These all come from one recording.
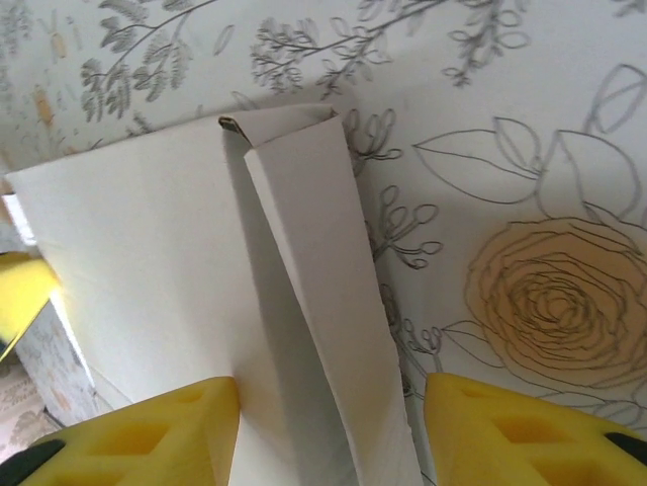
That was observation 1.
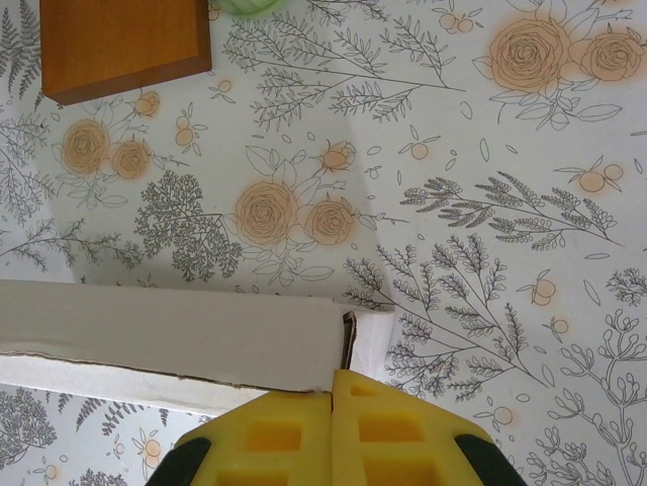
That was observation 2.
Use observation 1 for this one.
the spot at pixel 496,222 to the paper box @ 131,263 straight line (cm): 11
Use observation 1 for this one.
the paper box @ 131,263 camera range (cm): 12
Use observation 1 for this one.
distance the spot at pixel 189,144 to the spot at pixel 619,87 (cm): 8
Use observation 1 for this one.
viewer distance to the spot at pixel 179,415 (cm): 7
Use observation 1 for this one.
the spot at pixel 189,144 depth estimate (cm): 8
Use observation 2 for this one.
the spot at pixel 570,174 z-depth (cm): 20
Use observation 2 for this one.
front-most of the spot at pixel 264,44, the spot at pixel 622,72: spot at pixel 622,72
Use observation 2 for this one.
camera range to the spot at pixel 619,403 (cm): 19
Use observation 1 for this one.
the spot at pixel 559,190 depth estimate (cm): 7
